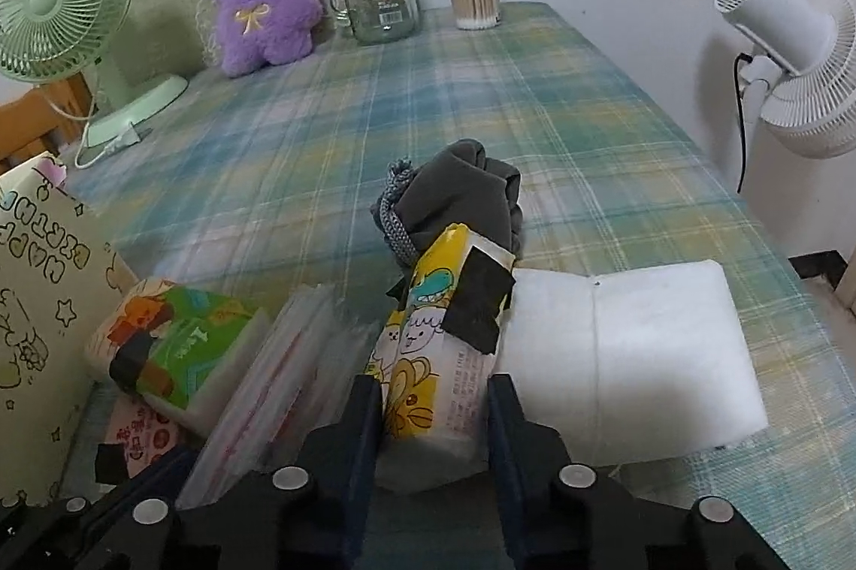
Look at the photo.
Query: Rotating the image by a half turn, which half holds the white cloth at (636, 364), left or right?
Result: left
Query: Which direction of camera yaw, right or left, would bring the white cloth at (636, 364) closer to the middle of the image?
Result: right
